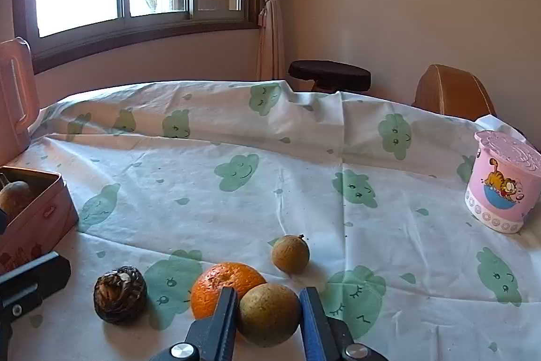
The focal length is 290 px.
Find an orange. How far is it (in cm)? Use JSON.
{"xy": [240, 277], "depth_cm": 15.3}
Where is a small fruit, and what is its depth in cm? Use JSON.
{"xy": [269, 308], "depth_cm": 10.4}
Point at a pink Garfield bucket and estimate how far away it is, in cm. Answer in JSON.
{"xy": [510, 177], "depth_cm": 20.5}
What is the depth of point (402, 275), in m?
0.195
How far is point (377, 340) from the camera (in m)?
0.156
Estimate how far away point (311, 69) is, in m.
1.770
